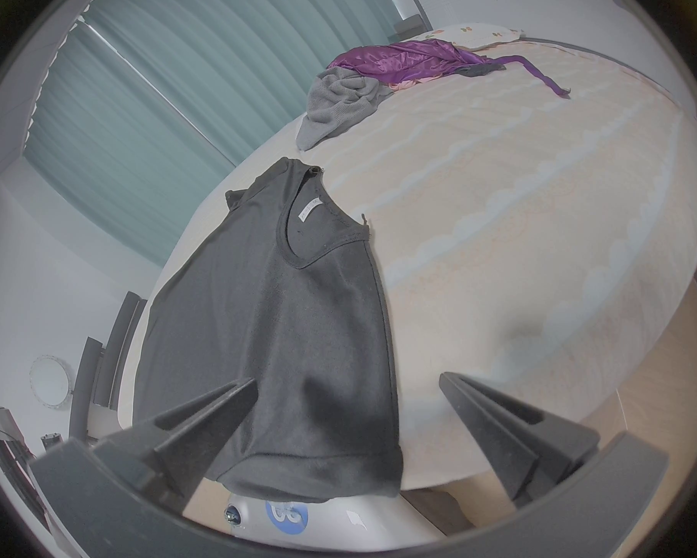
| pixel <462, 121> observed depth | 0.170 m. |
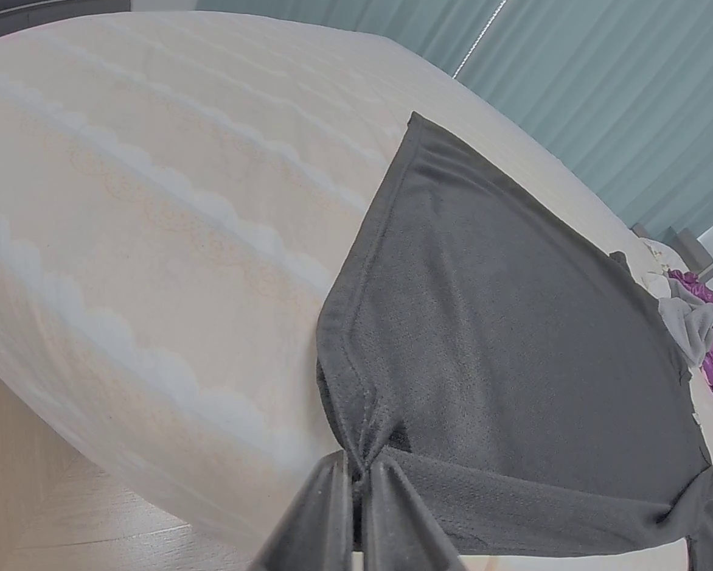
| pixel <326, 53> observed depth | 0.454 m. |
